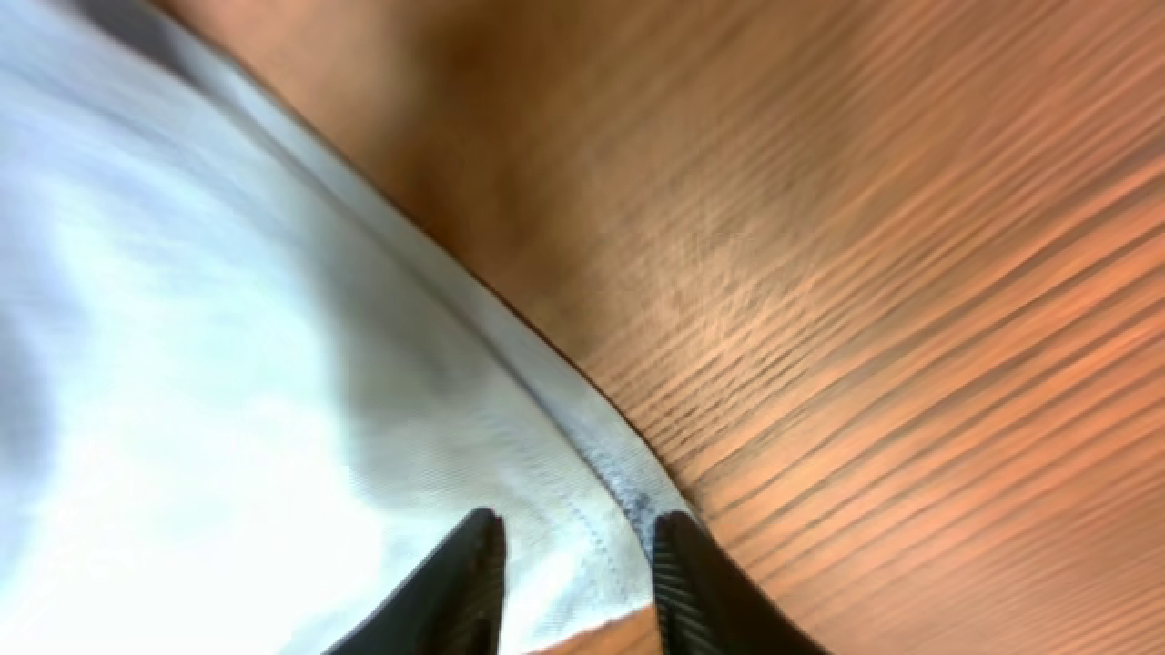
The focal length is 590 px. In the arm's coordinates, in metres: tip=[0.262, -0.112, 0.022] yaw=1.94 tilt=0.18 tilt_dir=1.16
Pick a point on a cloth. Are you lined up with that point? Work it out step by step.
Cloth: pixel (281, 393)
Spot straight below the gripper: (559, 422)
Error right in the picture: about -0.052 m
Error up in the picture: about 0.010 m
Picture right, in the arm's axes = (cos(yaw), sin(yaw)) = (cos(1.94), sin(1.94)) = (-0.361, 0.933)
Picture up, in the arm's axes = (-sin(yaw), cos(yaw)) = (-0.933, -0.361)
Move = error right * picture right + error up * picture up = -0.052 * (-0.361, 0.933) + 0.010 * (-0.933, -0.361) = (0.009, -0.052) m
New position = tip + move = (0.262, -0.112) + (0.009, -0.052) = (0.271, -0.164) m
Length of the move = sqrt(0.009^2 + (-0.052)^2) = 0.053 m
Lined up (within 0.02 m)? 0.053 >= 0.02, so no
